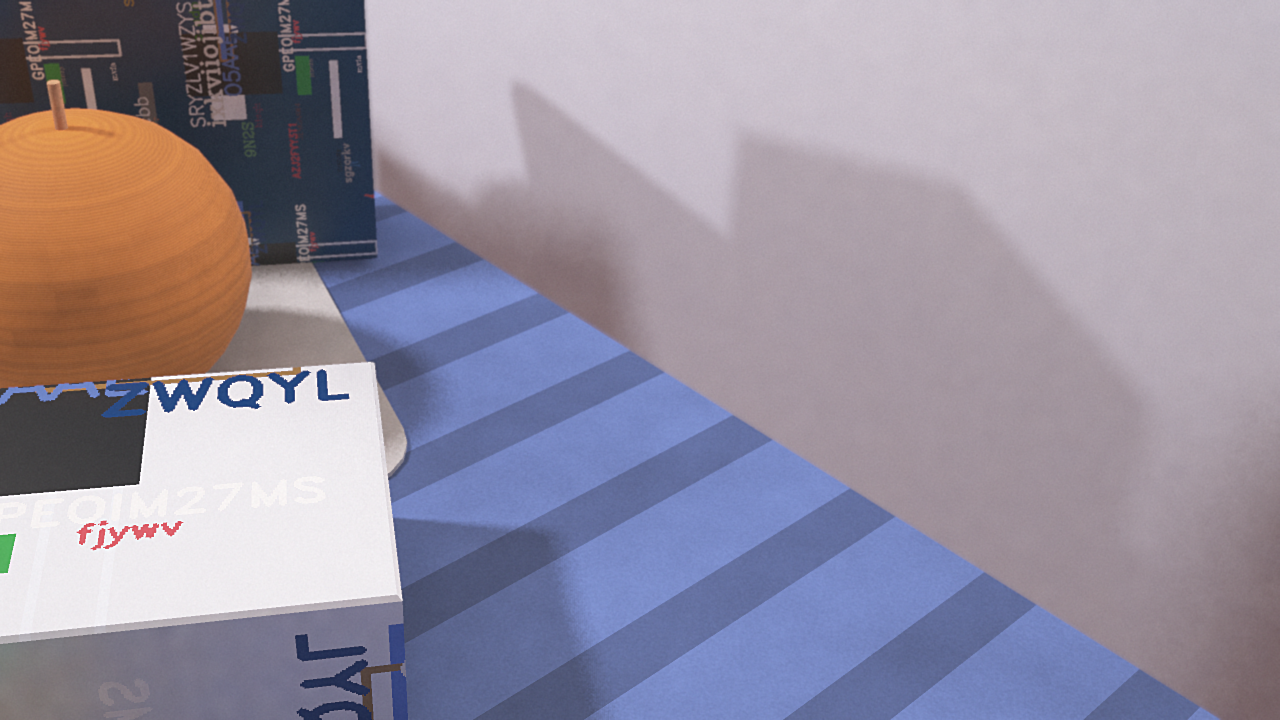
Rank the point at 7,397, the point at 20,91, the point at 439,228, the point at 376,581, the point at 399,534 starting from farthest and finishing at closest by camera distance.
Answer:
the point at 439,228, the point at 20,91, the point at 399,534, the point at 7,397, the point at 376,581

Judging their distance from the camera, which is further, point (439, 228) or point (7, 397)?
point (439, 228)

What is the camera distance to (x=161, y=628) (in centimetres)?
21.6

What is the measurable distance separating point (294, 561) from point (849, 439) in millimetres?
542

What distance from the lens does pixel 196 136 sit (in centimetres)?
36.0

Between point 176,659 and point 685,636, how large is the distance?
3.87 inches

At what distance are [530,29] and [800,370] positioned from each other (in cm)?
25.7

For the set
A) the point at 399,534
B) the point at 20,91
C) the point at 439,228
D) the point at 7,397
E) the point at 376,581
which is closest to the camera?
the point at 376,581

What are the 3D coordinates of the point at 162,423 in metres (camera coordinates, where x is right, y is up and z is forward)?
(-0.087, -0.012, 0.258)

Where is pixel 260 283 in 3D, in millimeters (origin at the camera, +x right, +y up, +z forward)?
(-101, 20, 376)

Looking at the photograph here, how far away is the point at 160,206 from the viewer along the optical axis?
292 millimetres

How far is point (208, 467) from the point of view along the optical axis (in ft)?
0.813

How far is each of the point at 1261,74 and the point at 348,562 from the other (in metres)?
0.422

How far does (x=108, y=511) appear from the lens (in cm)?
23.6

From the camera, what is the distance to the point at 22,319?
283mm

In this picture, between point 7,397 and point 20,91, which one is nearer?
point 7,397

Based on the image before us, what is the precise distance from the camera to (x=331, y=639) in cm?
22.5

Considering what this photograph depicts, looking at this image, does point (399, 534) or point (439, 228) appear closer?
point (399, 534)

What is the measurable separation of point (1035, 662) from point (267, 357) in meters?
0.192

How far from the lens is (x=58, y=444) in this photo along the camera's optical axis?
251 mm

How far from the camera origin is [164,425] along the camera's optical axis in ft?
0.844

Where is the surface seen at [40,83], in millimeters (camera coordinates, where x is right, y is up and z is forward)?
(-145, 67, 343)

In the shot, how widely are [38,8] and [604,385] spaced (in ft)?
0.526
